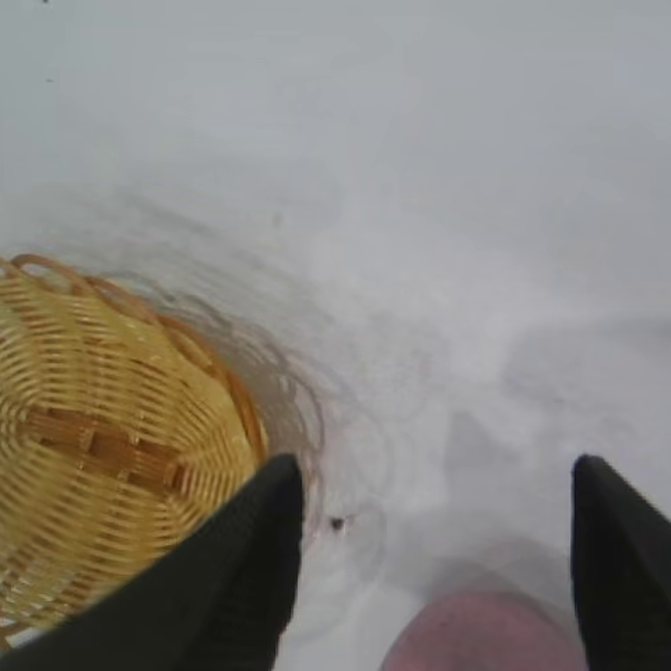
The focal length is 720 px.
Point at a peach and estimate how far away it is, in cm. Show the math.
Pixel: (484, 636)
Endpoints: (404, 630), (566, 630)
Size in pixels = 566 - 404 = 162 px
Physical size: about 5.0 cm
Depth = focal length * physical size / size in pixels = 720 * 5.0 / 162 = 22.2 cm
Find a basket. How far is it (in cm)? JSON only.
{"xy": [106, 463], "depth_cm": 26.1}
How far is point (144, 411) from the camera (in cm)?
25.6
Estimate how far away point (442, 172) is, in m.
0.250
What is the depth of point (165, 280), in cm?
27.2
